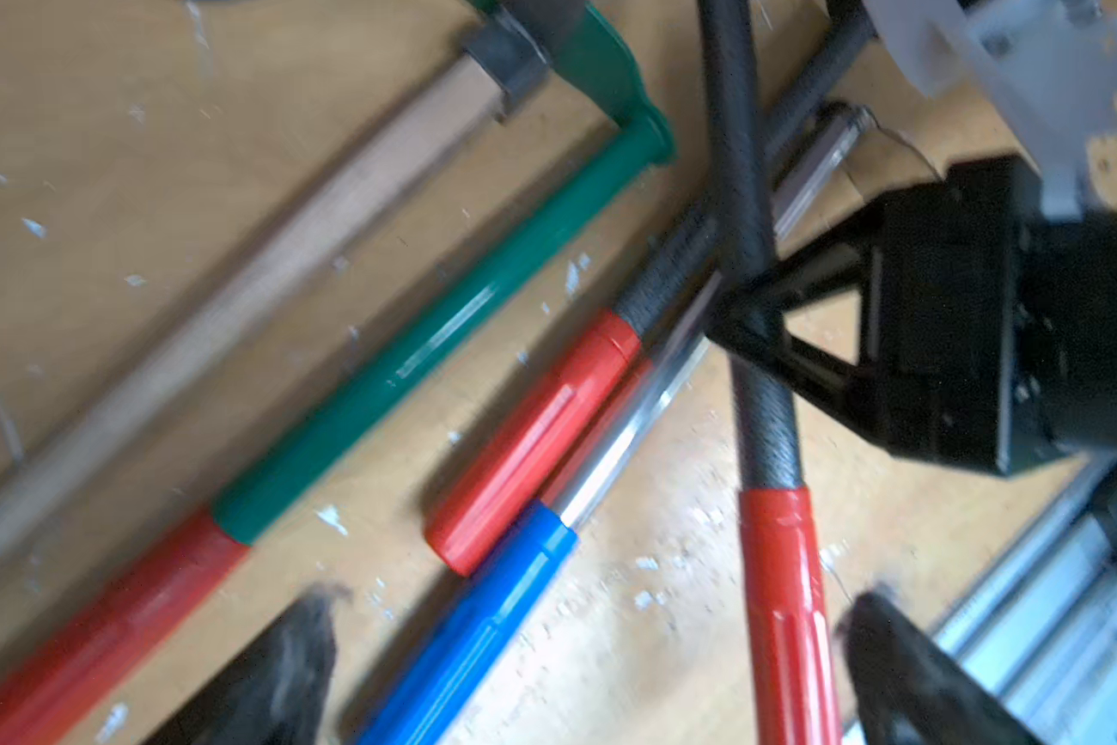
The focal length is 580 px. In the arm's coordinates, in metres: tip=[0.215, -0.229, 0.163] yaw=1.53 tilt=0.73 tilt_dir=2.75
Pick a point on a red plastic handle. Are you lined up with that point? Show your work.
Red plastic handle: at (15, 724)
Where the gripper would land if it went straight down: (467, 508)
Error right in the picture ~ -0.139 m
Error up in the picture ~ -0.057 m
Picture right, in the arm's axes = (cos(yaw), sin(yaw)) = (cos(1.53), sin(1.53)) = (0.041, 0.999)
Picture up, in the arm's axes = (-sin(yaw), cos(yaw)) = (-0.999, 0.041)
Move = error right * picture right + error up * picture up = -0.139 * (0.041, 0.999) + (-0.057) * (-0.999, 0.041) = (0.051, -0.141) m
Target = tip + move = (0.215, -0.229) + (0.051, -0.141) = (0.266, -0.370) m
Distance to move = sqrt(0.051**2 + (-0.141)**2) = 0.150 m
Lined up (within 0.02 m)? 0.150 >= 0.02, so no
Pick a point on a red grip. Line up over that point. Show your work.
Red grip: at (536, 437)
Where the gripper would land if it went straight down: (467, 508)
Error right in the picture ~ 0.026 m
Error up in the picture ~ 0.025 m
Picture right, in the arm's axes = (cos(yaw), sin(yaw)) = (cos(1.53), sin(1.53)) = (0.041, 0.999)
Picture up, in the arm's axes = (-sin(yaw), cos(yaw)) = (-0.999, 0.041)
Move = error right * picture right + error up * picture up = 0.026 * (0.041, 0.999) + 0.025 * (-0.999, 0.041) = (-0.024, 0.027) m
Target = tip + move = (0.215, -0.229) + (-0.024, 0.027) = (0.191, -0.202) m
Distance to move = sqrt((-0.024)**2 + 0.027**2) = 0.036 m
Lined up already (within 0.02 m)? 0.036 >= 0.02, so no
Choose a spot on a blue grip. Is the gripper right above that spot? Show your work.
Blue grip: at (473, 635)
Where the gripper would land if it went straight down: (467, 508)
Error right in the picture ~ 0.004 m
Error up in the picture ~ -0.042 m
Picture right, in the arm's axes = (cos(yaw), sin(yaw)) = (cos(1.53), sin(1.53)) = (0.041, 0.999)
Picture up, in the arm's axes = (-sin(yaw), cos(yaw)) = (-0.999, 0.041)
Move = error right * picture right + error up * picture up = 0.004 * (0.041, 0.999) + (-0.042) * (-0.999, 0.041) = (0.042, 0.002) m
Target = tip + move = (0.215, -0.229) + (0.042, 0.002) = (0.257, -0.227) m
Distance to move = sqrt(0.042**2 + 0.002**2) = 0.042 m
Lined up (within 0.02 m)? 0.042 >= 0.02, so no
